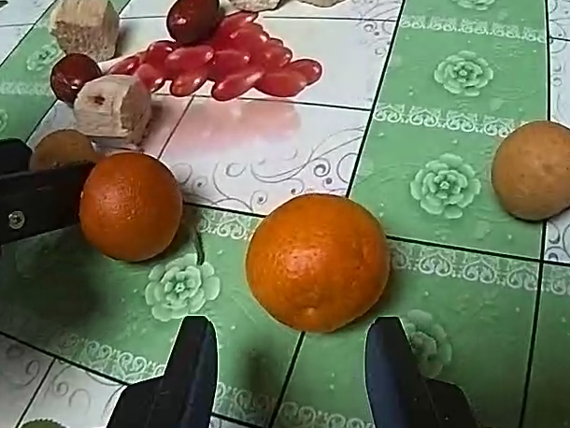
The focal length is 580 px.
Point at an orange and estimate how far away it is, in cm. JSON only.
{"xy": [317, 261], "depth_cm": 12.5}
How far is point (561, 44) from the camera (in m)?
0.19
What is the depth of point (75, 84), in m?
0.21
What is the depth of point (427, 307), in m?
0.14
